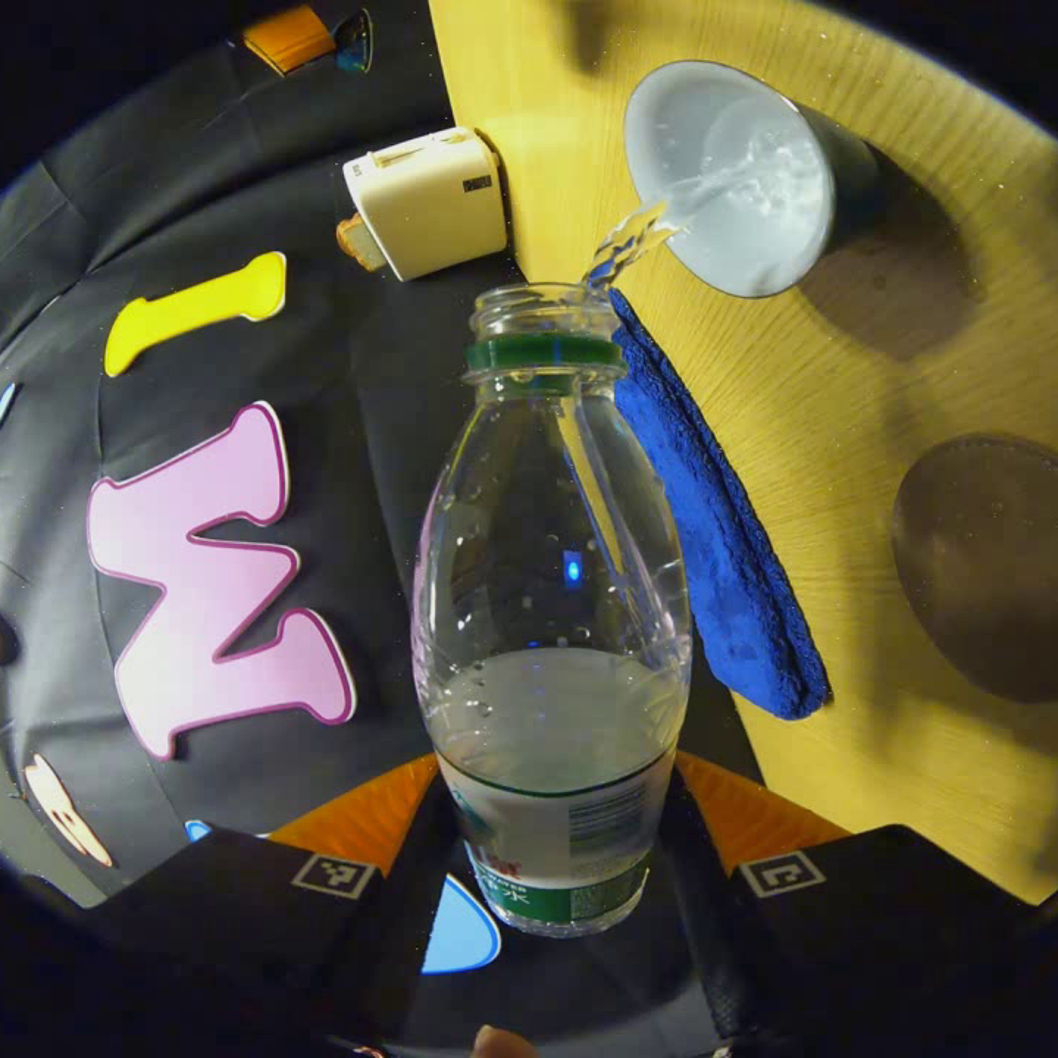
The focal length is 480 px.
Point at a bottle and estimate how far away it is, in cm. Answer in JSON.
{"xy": [550, 588], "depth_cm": 8.1}
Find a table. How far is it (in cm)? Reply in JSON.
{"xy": [926, 337], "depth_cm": 8.8}
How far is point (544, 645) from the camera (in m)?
0.08
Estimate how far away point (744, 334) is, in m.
0.18
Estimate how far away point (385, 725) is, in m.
0.38
